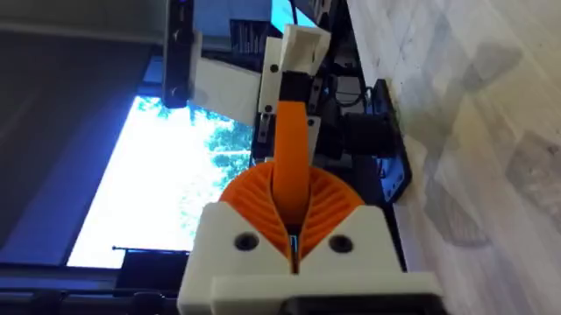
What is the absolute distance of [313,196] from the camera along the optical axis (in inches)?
5.59

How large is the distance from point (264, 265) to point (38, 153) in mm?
2759

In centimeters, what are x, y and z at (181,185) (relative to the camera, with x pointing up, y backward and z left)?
(-23.8, -237.1, 76.3)

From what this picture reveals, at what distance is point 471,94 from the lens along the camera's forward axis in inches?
11.92

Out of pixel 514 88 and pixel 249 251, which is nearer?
pixel 249 251

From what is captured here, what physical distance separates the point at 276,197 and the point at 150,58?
305.8 cm

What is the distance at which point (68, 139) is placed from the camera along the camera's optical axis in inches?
92.37

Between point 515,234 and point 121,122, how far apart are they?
8.831ft

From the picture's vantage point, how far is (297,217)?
141 mm

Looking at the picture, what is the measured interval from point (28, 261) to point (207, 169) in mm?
1213

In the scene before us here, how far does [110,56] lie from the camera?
275.1 cm

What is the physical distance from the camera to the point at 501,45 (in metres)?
0.267

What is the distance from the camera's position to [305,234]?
12.3cm

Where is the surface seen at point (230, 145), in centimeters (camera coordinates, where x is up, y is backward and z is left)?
(5.9, -258.9, 43.0)

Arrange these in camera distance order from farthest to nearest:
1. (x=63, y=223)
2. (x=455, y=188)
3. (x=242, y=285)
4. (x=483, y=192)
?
(x=63, y=223) > (x=455, y=188) > (x=483, y=192) > (x=242, y=285)

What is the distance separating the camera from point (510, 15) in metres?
0.258

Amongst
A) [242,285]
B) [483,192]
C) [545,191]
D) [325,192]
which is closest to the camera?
[242,285]

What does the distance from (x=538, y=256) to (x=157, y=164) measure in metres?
2.452

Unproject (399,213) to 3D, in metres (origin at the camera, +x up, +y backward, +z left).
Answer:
(-0.084, -0.442, -0.159)

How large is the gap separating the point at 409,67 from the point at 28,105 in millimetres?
2877

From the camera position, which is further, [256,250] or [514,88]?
[514,88]

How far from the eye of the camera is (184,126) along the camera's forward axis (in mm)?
2568

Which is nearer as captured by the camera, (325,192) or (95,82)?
(325,192)
